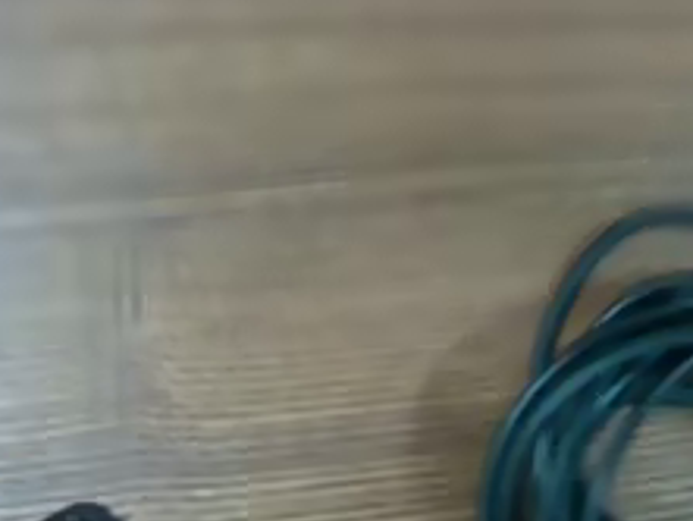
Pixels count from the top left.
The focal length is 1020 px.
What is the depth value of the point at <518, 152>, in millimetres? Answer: roughly 231 mm
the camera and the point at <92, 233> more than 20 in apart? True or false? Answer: false
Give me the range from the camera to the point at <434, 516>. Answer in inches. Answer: roughly 8.6 in
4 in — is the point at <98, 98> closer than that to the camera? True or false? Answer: false
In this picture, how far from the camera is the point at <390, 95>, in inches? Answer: roughly 9.0 in
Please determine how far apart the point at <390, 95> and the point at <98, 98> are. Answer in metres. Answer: roughly 0.061 m
